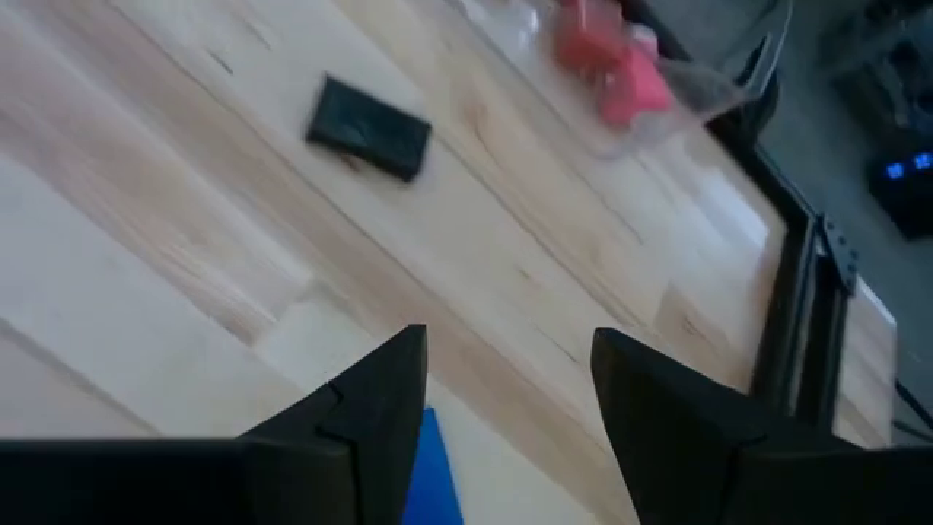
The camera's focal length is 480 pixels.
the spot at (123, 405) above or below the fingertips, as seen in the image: below
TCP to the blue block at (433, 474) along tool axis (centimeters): 6.7
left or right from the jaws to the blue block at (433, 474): left
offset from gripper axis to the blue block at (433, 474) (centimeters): 2.6 left, 10.4 down
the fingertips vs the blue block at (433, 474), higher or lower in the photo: higher
